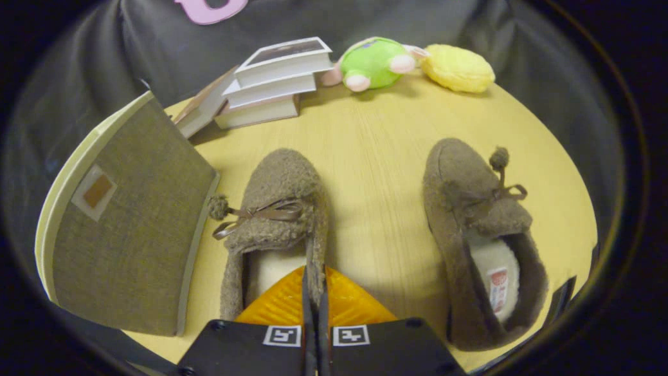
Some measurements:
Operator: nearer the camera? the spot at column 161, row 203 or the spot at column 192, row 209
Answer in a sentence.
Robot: Between the spot at column 161, row 203 and the spot at column 192, row 209, the one closer to the camera is the spot at column 161, row 203.
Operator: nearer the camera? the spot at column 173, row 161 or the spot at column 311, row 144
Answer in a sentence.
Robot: Between the spot at column 173, row 161 and the spot at column 311, row 144, the one closer to the camera is the spot at column 173, row 161.
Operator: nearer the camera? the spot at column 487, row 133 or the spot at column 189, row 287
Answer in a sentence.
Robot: Between the spot at column 487, row 133 and the spot at column 189, row 287, the one closer to the camera is the spot at column 189, row 287.
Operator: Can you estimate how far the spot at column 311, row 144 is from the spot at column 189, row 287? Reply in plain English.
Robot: Straight-line distance, the spot at column 189, row 287 to the spot at column 311, row 144: 28.2 centimetres.
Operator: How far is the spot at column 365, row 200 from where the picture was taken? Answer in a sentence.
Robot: The camera is separated from the spot at column 365, row 200 by 23.9 centimetres.
